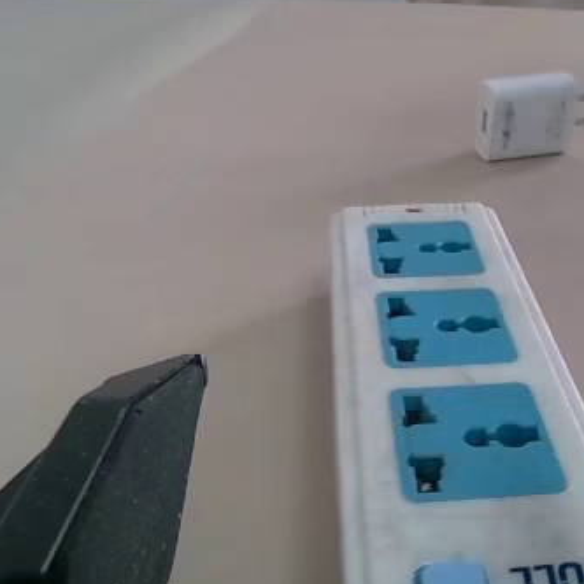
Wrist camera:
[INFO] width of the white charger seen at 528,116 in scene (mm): 49
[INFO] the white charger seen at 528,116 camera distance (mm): 334
